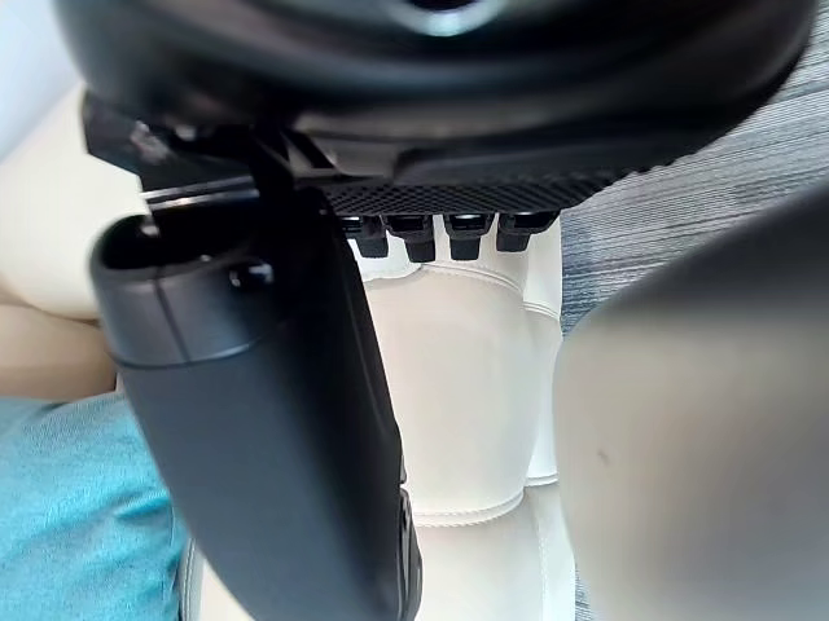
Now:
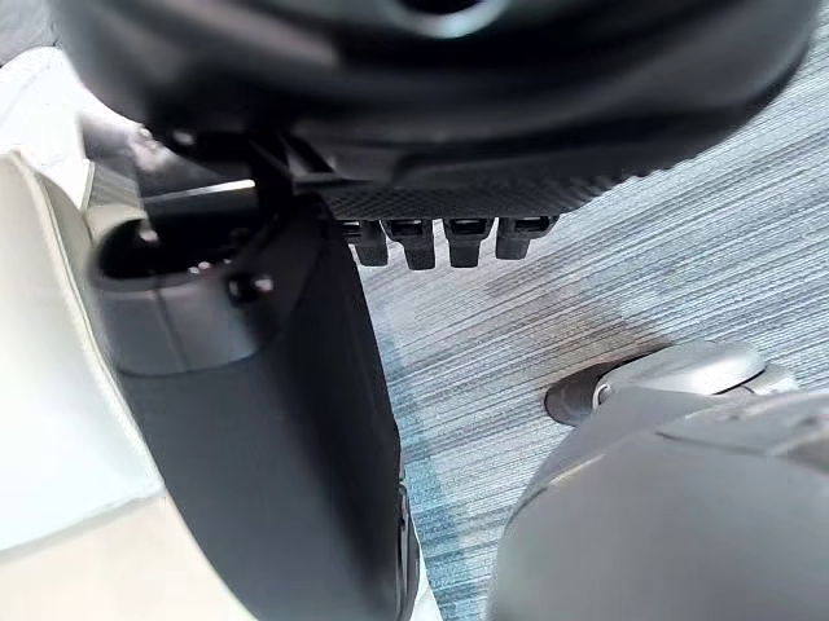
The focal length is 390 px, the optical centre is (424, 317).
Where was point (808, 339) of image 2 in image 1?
out of view
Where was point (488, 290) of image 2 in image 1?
[740, 199]
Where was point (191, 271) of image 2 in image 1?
on the gripper
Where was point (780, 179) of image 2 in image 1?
out of view
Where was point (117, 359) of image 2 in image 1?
on the gripper
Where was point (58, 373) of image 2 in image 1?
hidden
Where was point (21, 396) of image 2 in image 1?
hidden
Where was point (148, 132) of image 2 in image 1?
on the gripper
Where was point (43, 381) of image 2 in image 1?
hidden
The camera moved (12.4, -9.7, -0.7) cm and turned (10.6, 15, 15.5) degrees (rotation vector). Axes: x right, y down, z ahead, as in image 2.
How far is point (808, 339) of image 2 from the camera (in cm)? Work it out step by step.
Same point in image 1: out of view, so can't triangulate
Depth by eye ≈ 50.6 cm
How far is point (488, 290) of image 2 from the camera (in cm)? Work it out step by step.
Same point in image 1: (740, 199)
Lens distortion: small
Without the rotation = (740, 199) rotated by (-10.6, -15, -15.5) degrees = (564, 232)
Disparity in x = 564 − 488 = 76 px
Pixels from centre = 564 − 424 = 140 px
Depth = (focal length × move right − pixels from centre × move ahead) / disparity = (390 × 12.4 − 140 × (-0.7)) / 76 = (4836 − (-98)) / 76 = 4934 / 76 = 64.9 cm
